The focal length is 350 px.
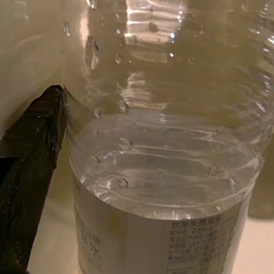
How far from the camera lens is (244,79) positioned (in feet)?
0.367

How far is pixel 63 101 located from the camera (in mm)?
126

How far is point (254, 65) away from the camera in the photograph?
112 millimetres

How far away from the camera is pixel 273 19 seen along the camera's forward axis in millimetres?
108

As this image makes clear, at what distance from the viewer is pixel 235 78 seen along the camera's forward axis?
0.111 meters

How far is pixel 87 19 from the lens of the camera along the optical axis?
11.3 centimetres

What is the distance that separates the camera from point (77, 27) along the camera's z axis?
0.384 ft

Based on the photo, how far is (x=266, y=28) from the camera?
0.109 metres

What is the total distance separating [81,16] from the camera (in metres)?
0.114
